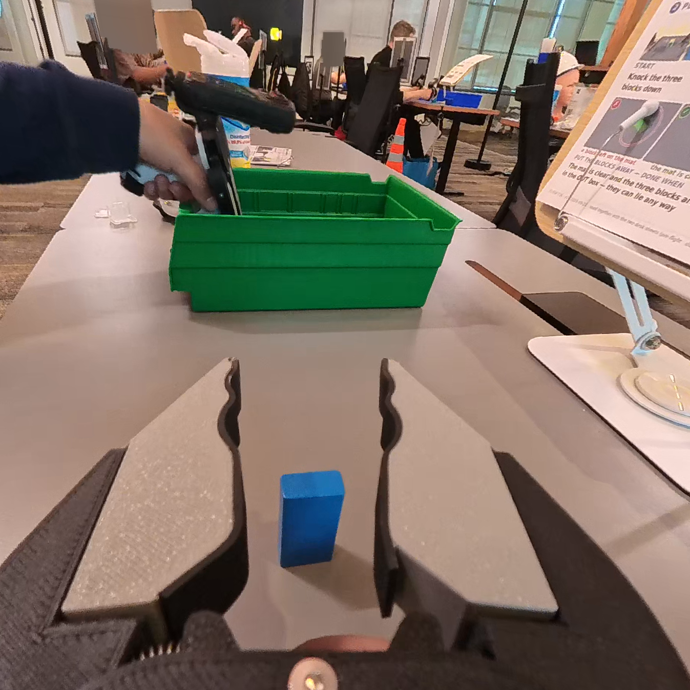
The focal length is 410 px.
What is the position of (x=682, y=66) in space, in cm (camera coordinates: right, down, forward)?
(23.4, -19.1, 34.4)

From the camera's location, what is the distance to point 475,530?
0.237 ft

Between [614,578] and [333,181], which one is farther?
[333,181]

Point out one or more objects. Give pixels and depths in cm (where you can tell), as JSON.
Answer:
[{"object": "green bin", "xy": [309, 271], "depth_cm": 44.0}, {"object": "white stand", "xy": [671, 388], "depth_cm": 39.7}, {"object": "white spray bottle", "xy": [229, 69]}]

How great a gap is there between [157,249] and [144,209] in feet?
0.61

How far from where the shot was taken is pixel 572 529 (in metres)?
0.07

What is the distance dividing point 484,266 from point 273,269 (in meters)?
0.36

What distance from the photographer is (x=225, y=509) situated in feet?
0.24

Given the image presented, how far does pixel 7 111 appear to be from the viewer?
14.02 inches

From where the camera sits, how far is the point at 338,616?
19.1 cm

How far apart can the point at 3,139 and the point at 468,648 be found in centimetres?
48.9

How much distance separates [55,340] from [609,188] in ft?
1.59

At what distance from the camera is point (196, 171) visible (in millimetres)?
465

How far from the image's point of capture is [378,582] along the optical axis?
167 millimetres

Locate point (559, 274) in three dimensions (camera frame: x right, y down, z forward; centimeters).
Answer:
(31.6, -9.8, 66.9)

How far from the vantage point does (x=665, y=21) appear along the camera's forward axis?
36.6 cm
